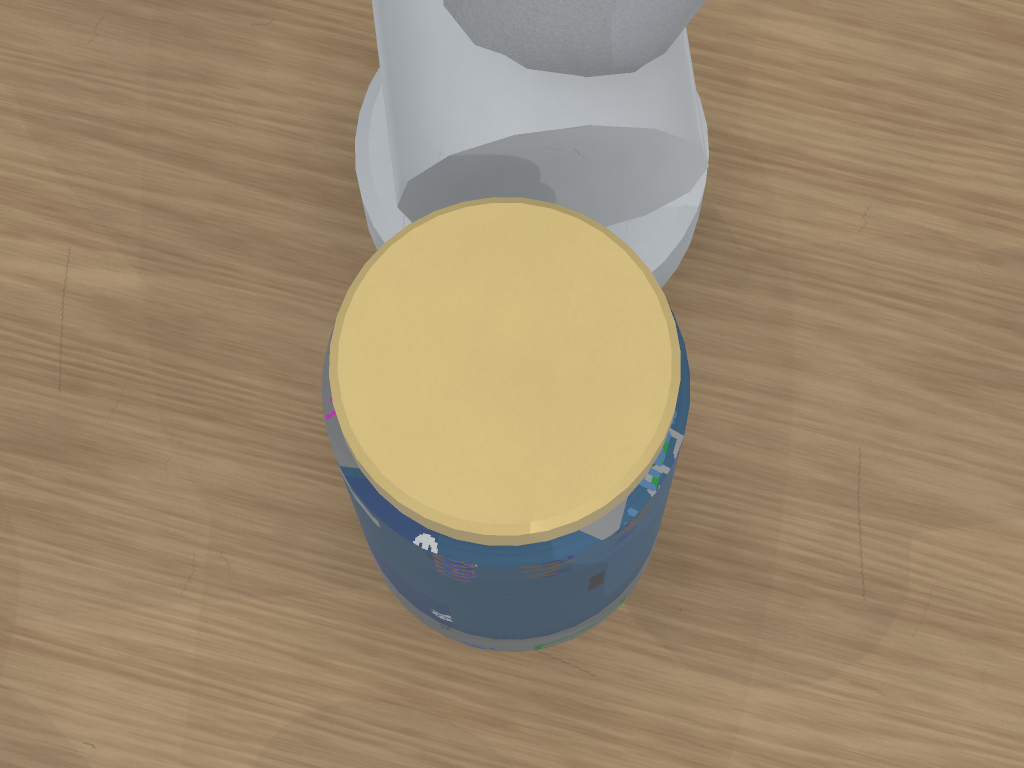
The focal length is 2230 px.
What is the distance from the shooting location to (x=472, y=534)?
0.47 m

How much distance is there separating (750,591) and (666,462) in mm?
136

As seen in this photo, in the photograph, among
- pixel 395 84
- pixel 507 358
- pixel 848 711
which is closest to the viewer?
pixel 507 358

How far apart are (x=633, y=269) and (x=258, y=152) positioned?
0.660 ft

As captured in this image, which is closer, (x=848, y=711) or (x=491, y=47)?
(x=491, y=47)

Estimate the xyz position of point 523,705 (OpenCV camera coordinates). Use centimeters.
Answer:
(0.3, 8.7, 60.3)

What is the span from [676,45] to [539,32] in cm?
4.8

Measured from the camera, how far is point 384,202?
23.78 inches

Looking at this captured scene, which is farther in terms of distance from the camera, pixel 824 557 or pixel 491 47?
pixel 824 557

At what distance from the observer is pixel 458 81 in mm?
502

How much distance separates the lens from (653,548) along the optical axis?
1.980 feet

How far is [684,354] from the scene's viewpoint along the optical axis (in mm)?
491

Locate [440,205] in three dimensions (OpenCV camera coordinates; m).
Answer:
(-0.017, -0.043, 0.530)

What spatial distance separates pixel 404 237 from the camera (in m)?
0.48

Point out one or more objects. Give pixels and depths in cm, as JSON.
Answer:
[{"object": "jar", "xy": [507, 418], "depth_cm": 46.8}]

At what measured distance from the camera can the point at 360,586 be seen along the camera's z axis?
61.2cm

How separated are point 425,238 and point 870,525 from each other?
193mm

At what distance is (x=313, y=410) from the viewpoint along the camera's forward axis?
0.62 metres
